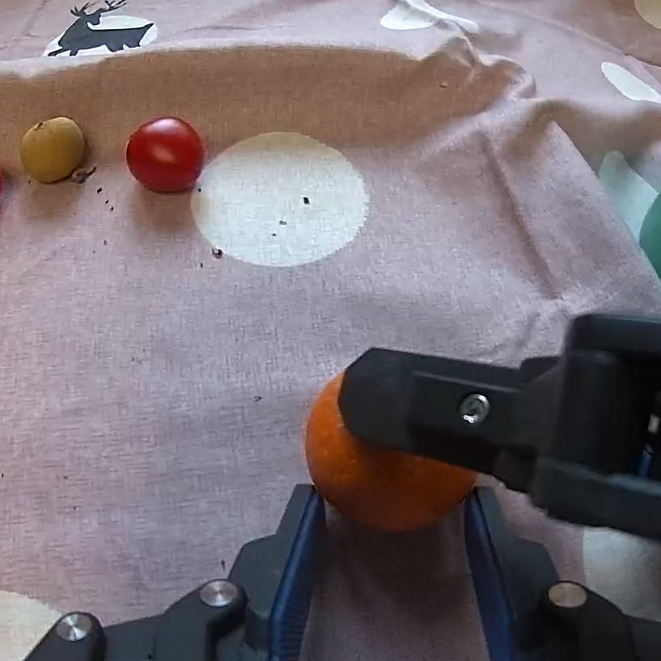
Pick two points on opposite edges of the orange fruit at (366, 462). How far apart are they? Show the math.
True size ~ 3.8 cm
Edges: (307, 418), (441, 518)
Apparent size = sqrt((441 - 307)**2 + (518 - 418)**2) = 167 px
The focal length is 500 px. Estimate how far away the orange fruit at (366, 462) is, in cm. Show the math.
Depth = focal length * true size / apparent size = 500 * 3.8 / 167 = 11.4 cm
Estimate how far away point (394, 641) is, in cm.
11.2
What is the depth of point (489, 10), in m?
0.302
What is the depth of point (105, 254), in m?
0.139
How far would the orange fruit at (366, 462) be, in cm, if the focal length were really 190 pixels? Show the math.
Depth = focal length * true size / apparent size = 190 * 3.8 / 167 = 4.3 cm
